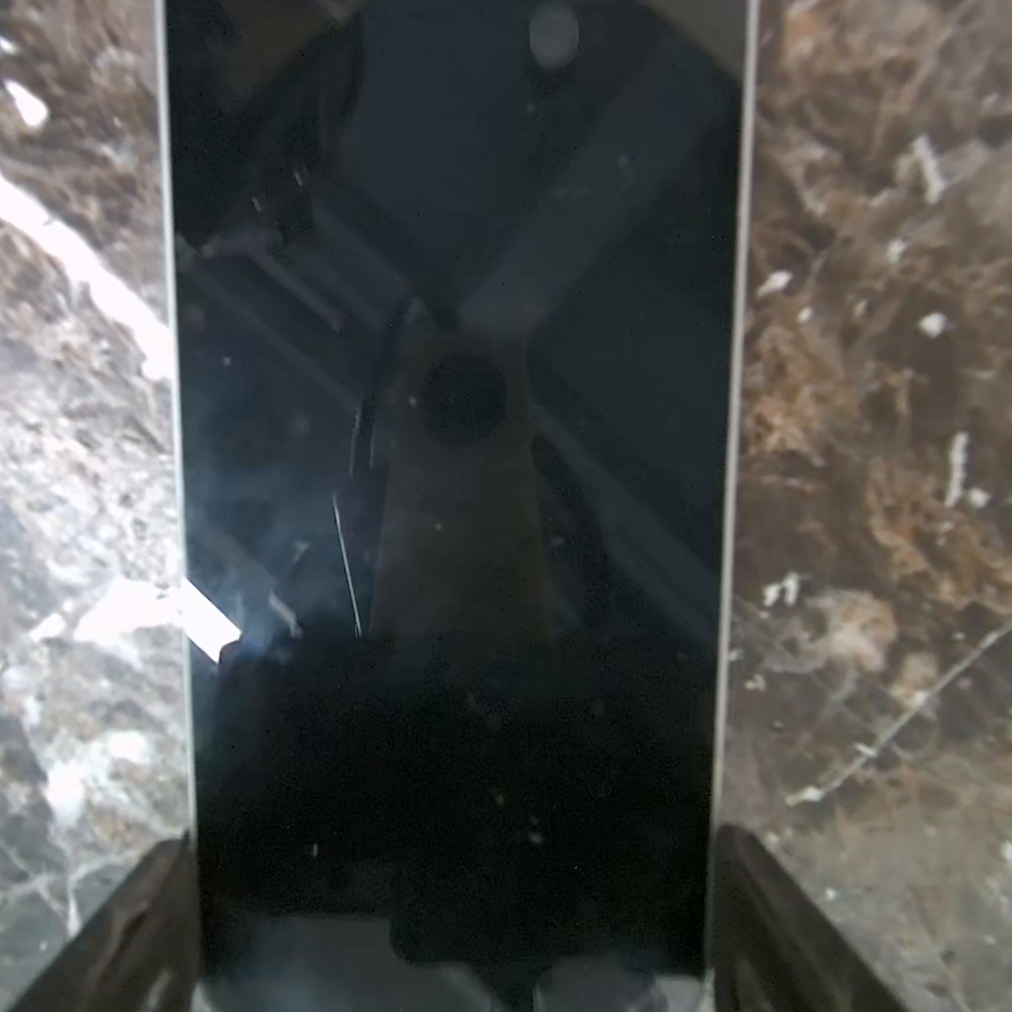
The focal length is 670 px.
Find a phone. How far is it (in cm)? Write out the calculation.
Position in the image: (458, 101)
Endpoints: (182, 468), (732, 468)
Size in the image = 732 − 182 = 550 px
True size ≈ 7.9 cm
Distance = focal length × true size / size in the image = 670 × 7.9 / 550 = 9.6 cm
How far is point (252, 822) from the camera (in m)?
0.103
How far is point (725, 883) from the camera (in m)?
0.086
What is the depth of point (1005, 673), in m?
0.107
